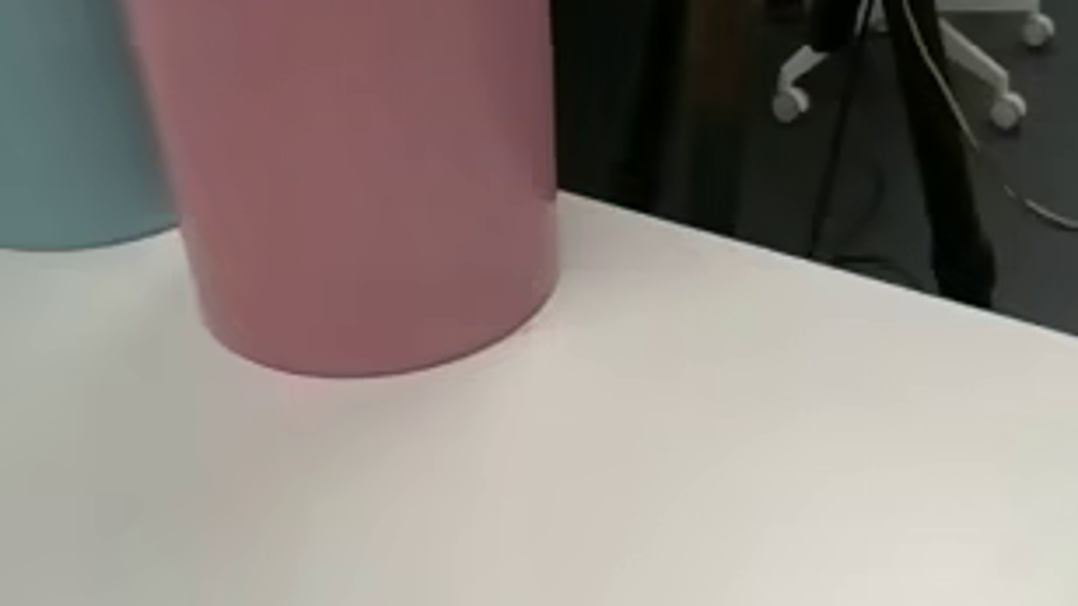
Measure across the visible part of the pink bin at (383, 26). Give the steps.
Real size ≈ 14.3 cm
Edges: (134, 32), (547, 23)
Size in pixels = √((547 - 134)² + (32 - 23)²) = 413 px
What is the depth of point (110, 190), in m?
0.590
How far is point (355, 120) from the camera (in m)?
0.461
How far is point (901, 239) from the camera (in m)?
2.219
